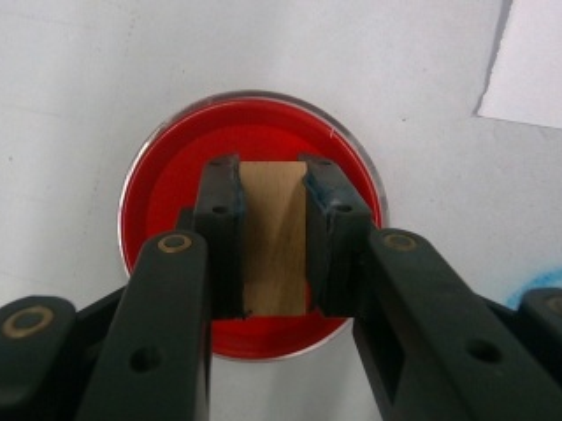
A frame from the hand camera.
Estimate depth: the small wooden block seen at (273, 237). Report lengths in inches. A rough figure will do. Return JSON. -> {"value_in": 4}
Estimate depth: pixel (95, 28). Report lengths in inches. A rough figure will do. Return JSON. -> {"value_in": 5}
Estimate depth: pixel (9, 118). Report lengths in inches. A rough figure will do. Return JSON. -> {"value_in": 5}
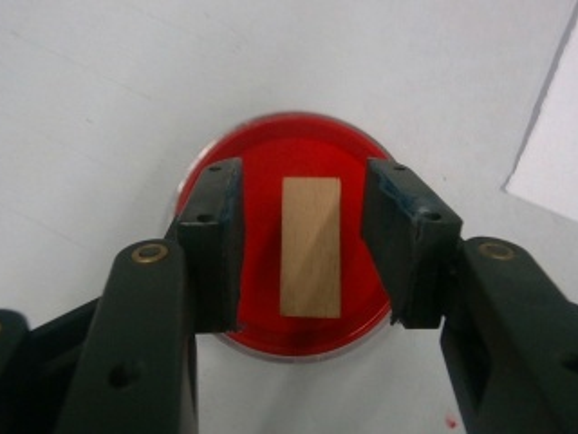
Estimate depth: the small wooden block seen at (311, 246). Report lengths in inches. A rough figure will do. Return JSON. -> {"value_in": 4}
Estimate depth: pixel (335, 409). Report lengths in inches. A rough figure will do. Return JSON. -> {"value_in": 5}
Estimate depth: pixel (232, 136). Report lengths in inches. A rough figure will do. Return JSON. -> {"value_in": 5}
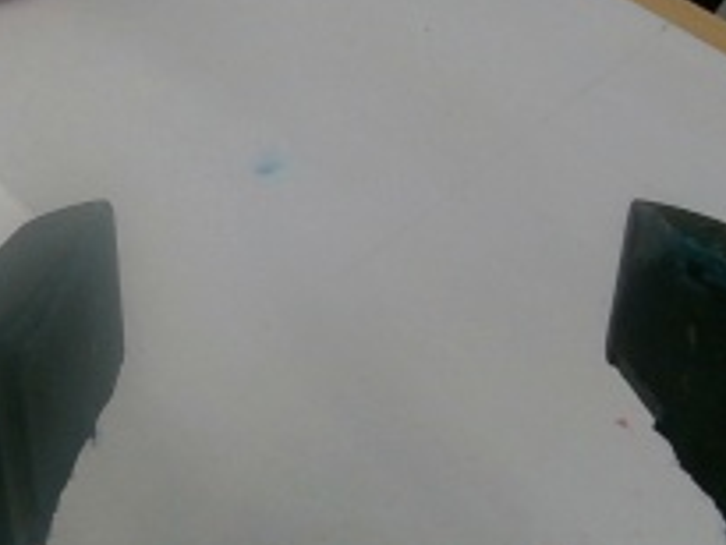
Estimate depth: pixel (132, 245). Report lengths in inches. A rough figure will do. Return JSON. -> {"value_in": 8}
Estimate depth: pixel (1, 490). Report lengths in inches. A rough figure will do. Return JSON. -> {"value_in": 3}
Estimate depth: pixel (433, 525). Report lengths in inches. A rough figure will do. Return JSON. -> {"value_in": 7}
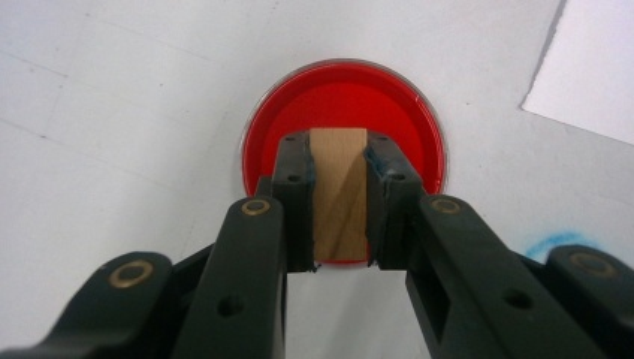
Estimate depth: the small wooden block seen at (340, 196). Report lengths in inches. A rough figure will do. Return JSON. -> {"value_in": 3}
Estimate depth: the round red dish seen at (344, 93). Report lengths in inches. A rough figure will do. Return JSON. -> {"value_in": 5}
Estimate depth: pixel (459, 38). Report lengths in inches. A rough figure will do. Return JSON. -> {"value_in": 5}
